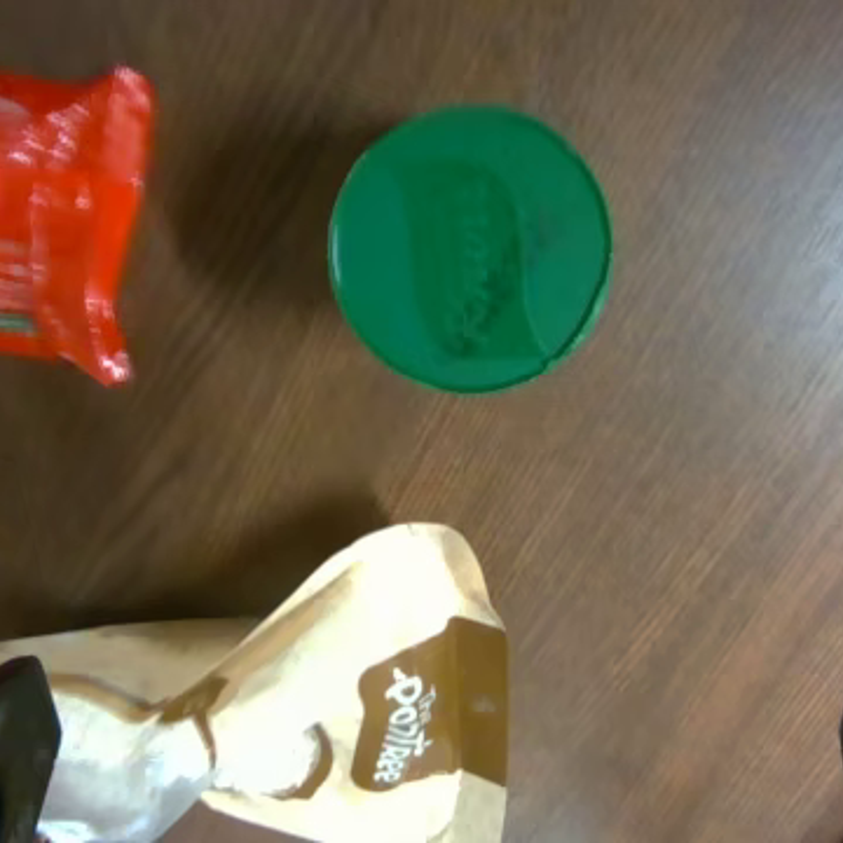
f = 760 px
The snack bag seen at 314,717 sits 23.5 centimeters from the camera.
The span of the green-lidded jar from edge to edge is 6.4 centimeters.
As far as I can tell, the green-lidded jar is 17.4 centimeters from the camera.
